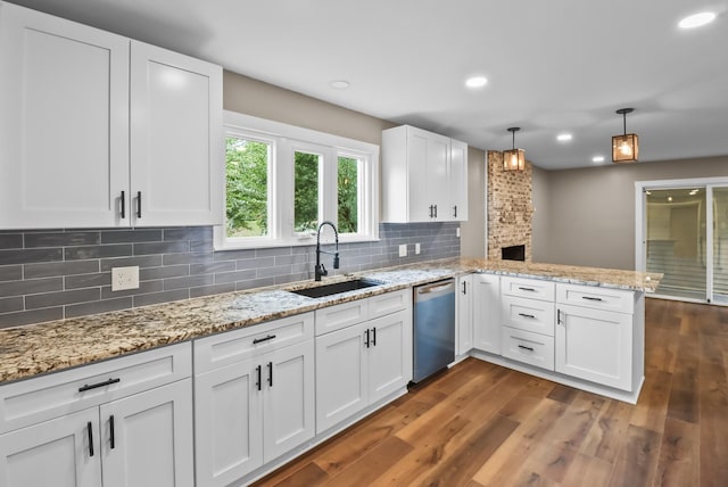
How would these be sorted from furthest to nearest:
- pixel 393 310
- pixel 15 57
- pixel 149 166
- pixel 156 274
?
pixel 393 310 > pixel 156 274 > pixel 149 166 > pixel 15 57

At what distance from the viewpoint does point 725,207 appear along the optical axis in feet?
18.7

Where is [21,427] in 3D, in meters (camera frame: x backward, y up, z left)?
(-1.27, -0.61, 1.14)

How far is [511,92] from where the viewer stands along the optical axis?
115 inches

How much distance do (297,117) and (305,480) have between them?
7.85 feet

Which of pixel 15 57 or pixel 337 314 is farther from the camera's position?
pixel 337 314

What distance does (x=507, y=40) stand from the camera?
82.0 inches

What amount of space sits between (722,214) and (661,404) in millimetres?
4636

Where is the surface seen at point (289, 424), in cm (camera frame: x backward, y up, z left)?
(-208, -99, 41)

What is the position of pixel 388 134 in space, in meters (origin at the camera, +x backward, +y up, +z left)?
(-3.57, 1.02, -0.23)

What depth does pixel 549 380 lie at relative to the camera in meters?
3.21

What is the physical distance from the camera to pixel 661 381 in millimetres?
3164

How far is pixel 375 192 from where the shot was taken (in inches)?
140

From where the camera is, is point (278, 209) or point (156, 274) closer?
point (156, 274)

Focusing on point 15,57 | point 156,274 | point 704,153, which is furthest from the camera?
point 704,153

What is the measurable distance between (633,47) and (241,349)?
268 centimetres

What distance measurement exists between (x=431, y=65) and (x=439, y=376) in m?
2.45

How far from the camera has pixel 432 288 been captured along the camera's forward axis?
122 inches

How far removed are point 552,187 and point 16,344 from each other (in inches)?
308

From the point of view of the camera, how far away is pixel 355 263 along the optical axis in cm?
336

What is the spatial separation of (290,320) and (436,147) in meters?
2.45

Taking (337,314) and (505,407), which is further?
(505,407)

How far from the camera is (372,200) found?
3541 mm
